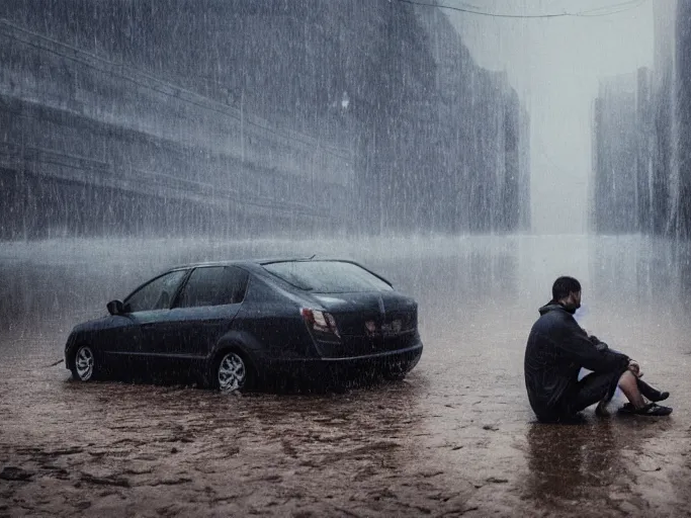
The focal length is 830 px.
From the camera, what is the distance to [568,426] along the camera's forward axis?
6142mm

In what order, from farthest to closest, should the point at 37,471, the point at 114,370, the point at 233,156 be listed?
the point at 233,156 → the point at 114,370 → the point at 37,471

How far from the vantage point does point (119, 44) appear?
4195 centimetres

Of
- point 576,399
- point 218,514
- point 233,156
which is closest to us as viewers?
point 218,514

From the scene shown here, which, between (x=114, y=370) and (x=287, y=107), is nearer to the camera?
(x=114, y=370)

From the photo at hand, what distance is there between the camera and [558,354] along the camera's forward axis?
6052 mm

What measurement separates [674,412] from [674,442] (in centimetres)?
114

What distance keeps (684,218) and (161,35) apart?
1897 inches

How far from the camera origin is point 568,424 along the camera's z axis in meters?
6.20

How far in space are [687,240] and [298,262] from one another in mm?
70254

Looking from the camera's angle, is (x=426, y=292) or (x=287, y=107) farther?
(x=287, y=107)

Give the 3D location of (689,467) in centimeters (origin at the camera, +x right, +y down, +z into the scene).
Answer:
(200, 121, 484)

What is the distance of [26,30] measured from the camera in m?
30.3

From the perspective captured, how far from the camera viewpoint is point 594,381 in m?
6.11

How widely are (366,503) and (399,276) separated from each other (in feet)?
91.7

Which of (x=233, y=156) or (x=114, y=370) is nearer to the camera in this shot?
(x=114, y=370)

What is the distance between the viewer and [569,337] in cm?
599

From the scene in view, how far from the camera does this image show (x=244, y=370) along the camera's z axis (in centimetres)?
766

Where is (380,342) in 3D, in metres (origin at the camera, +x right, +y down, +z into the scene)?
(0.33, 0.78, 7.76)

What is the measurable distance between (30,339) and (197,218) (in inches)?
1316

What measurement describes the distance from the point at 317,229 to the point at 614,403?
187 ft

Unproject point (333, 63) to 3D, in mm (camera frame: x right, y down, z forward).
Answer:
(-1039, -16744, 71318)

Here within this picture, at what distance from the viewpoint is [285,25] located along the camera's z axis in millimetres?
64270
